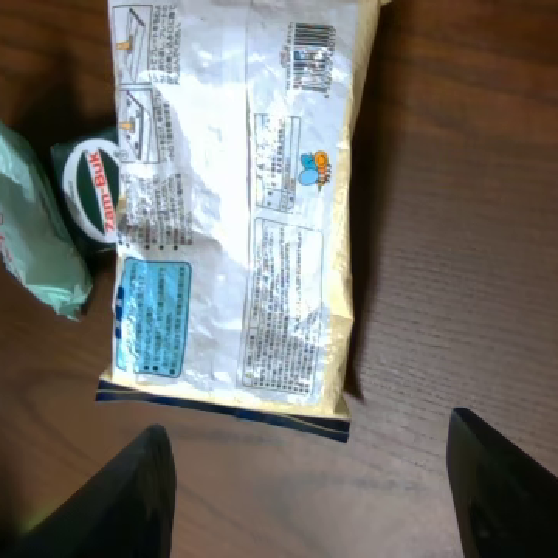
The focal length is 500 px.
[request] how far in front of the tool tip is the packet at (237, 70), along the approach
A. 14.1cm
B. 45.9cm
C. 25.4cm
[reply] A
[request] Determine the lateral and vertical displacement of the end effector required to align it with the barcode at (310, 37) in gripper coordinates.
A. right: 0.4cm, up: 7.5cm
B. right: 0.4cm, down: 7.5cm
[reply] A
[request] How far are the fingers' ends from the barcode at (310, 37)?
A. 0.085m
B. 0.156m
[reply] B
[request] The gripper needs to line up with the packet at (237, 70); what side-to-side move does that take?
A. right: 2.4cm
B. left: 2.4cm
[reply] B
